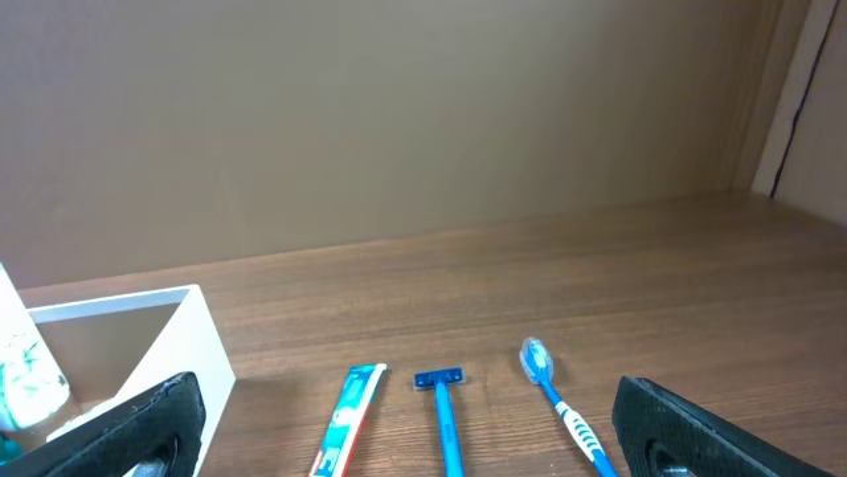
Operator: What lateral correction lines the TCP up with the toothpaste tube at (363, 376)? Give it in cm.
Robot: Left by 4.8 cm.
Operator: How far does the blue razor at (430, 379) sit to either side of the jaws? Give it in cm.
Robot: Right by 0.8 cm.
Operator: Lateral offset, tool tip to the blue toothbrush at (536, 359)? Give it in cm.
Robot: Right by 9.2 cm.
Operator: Work out how far the blue toothbrush at (536, 359) is from the camera's viewpoint. Give it in cm.
Robot: About 34.1 cm.
